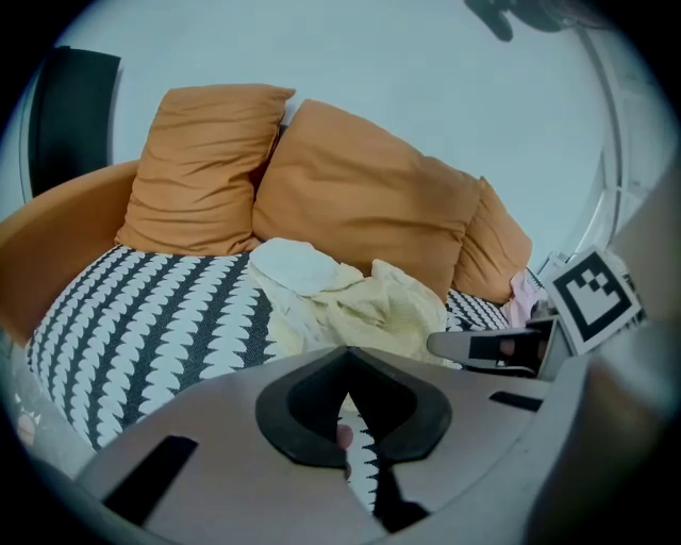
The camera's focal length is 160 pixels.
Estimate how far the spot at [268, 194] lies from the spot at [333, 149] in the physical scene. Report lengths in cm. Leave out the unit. 15.6
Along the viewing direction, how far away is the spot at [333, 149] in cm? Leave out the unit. 25.5
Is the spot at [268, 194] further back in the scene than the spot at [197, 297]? Yes.
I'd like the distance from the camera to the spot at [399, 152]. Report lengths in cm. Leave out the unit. 25.7
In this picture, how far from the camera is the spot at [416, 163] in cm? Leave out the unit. 25.7
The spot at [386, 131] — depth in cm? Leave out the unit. 29.4
